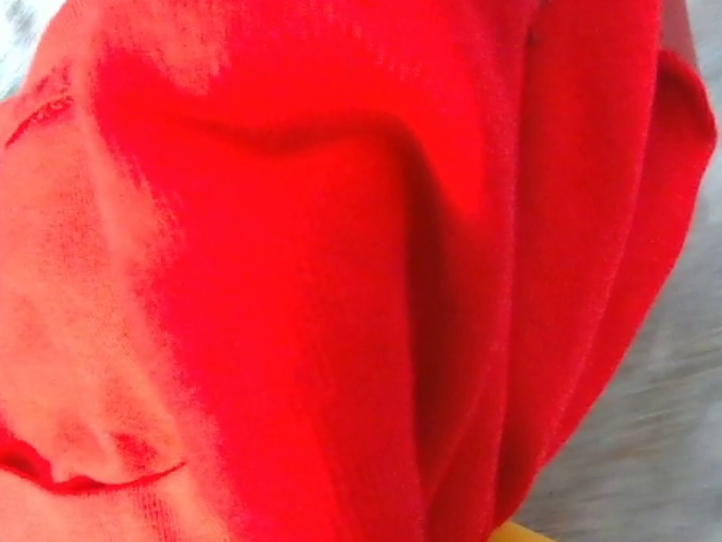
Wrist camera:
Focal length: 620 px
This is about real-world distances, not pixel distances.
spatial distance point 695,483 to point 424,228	9.4 cm.
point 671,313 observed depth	12.0 cm.
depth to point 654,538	12.0 cm.
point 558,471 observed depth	13.0 cm.
